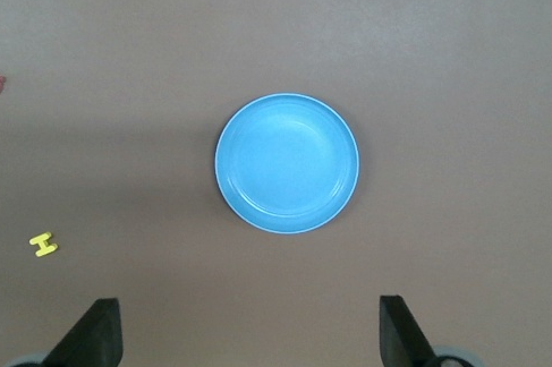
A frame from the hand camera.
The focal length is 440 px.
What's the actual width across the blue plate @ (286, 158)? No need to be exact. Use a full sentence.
The blue plate @ (286, 158) is approximately 20 centimetres in width.
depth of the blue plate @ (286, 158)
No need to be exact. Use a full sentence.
In camera coordinates, the blue plate @ (286, 158) has a depth of 62 centimetres.
